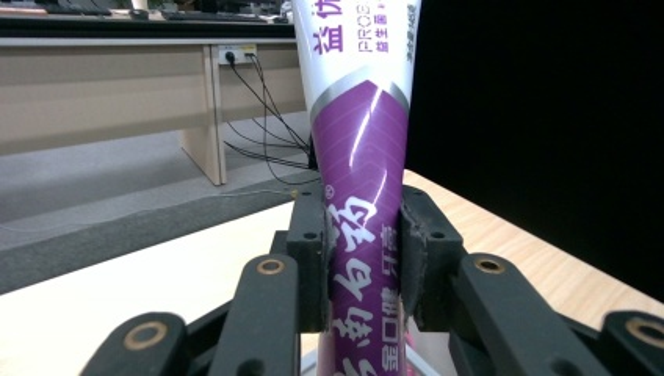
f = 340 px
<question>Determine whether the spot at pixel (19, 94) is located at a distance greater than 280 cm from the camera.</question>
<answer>No.</answer>
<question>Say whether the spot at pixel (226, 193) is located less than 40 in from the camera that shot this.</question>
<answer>No.</answer>
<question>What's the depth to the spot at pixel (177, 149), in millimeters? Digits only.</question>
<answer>2023</answer>
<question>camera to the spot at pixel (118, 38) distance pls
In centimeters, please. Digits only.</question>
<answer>108.0</answer>
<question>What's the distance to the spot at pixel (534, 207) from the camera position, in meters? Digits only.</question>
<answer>0.949</answer>
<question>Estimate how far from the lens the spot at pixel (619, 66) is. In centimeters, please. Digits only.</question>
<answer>73.2</answer>
